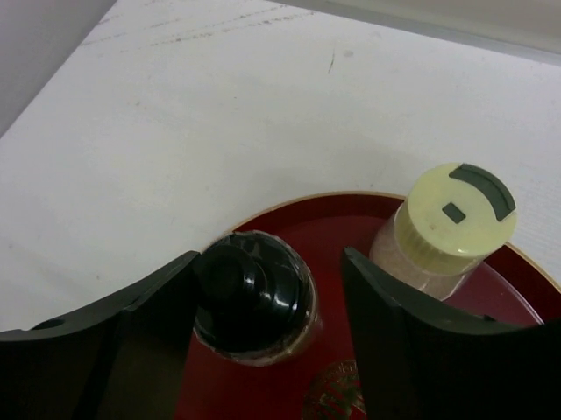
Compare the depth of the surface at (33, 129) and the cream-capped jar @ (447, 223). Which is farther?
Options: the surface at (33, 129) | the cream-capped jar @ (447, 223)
the surface at (33, 129)
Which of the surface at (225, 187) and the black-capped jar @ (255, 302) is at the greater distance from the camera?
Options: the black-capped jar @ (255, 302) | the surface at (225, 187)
the surface at (225, 187)
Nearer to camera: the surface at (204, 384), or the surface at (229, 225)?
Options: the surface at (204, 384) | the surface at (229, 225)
the surface at (204, 384)
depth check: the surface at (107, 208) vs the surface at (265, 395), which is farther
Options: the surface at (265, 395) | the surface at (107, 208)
the surface at (107, 208)
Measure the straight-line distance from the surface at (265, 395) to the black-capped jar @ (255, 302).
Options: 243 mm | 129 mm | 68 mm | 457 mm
129 mm
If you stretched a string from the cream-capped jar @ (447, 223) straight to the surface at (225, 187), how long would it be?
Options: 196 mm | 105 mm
196 mm
